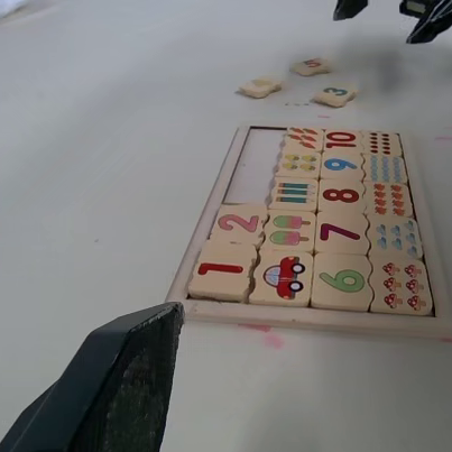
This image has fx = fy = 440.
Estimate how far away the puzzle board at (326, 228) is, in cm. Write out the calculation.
True size ~ 13.1 cm
Opposite edges: (200, 219), (433, 236)
Size in pixels = sqrt((433 - 200)**2 + (236 - 219)**2) = 234 px
Distance from the camera = focal length * true size / size in pixels = 440 * 13.1 / 234 = 24.6 cm
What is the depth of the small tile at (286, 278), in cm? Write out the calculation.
True size ~ 2.8 cm
Opposite edges: (254, 276), (311, 280)
Size in pixels = sqrt((311 - 254)**2 + (280 - 276)**2) = 57 px
Distance from the camera = focal length * true size / size in pixels = 440 * 2.8 / 57 = 21.6 cm
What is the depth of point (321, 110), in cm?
37.5
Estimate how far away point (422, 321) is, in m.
0.199
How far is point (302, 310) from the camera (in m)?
0.202
